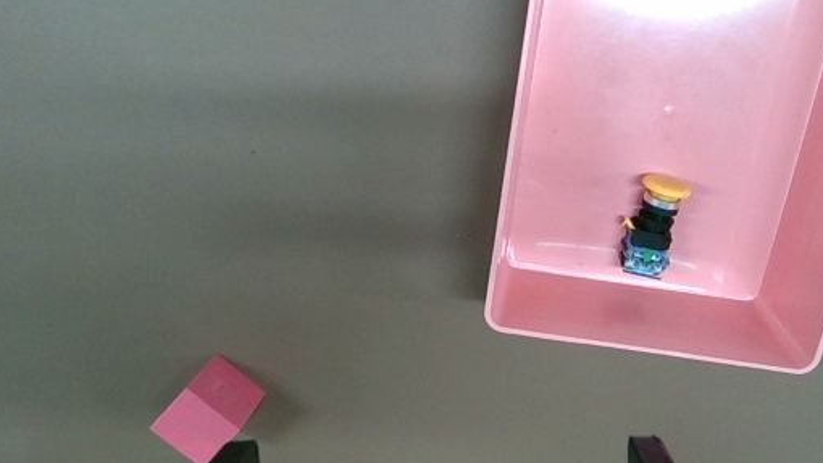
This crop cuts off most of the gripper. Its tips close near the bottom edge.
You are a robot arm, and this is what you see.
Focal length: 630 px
Seen from the gripper's frame, the fingertips reach the pink tray @ (735, 4) by moving 19.9 centimeters to the right, 18.5 centimeters up and 32.1 centimeters forward.
